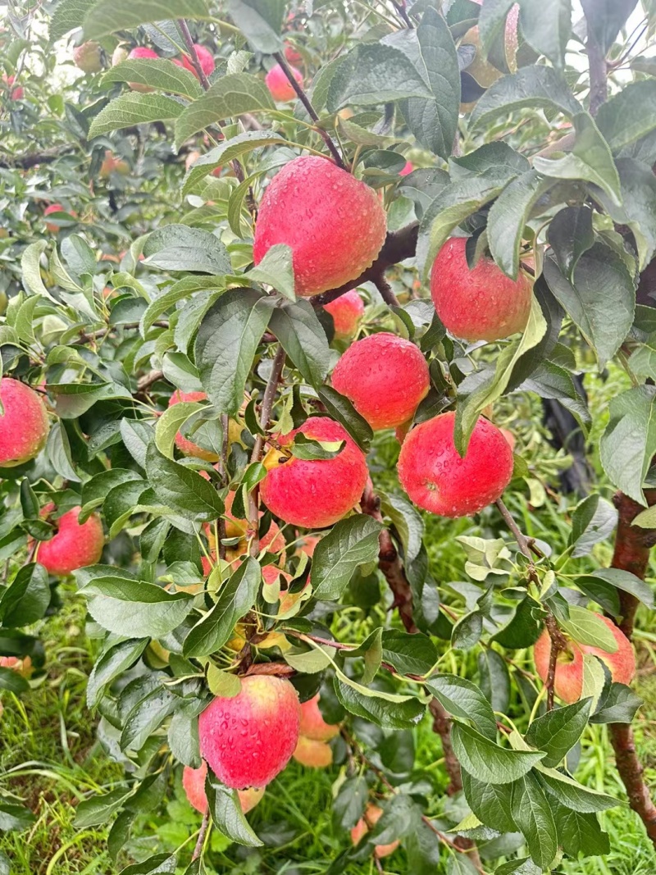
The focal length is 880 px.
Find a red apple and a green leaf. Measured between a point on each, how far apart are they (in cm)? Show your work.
Red apple: pixel (321, 223), depth ≈ 53.5 cm
Green leaf: pixel (497, 379), depth ≈ 50.6 cm
Gap across the image ≈ 14.1 cm
Depth gap = 53.5 - 50.6 = 2.9 cm
Distance = √(gap across the image² + depth gap²) = √(14.1² + 2.9²) = 14.4 cm
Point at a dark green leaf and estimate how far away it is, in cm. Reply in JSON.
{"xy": [231, 345], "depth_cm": 52.5}
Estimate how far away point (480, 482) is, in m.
0.664
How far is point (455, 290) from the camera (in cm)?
57.0
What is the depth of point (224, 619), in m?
0.544
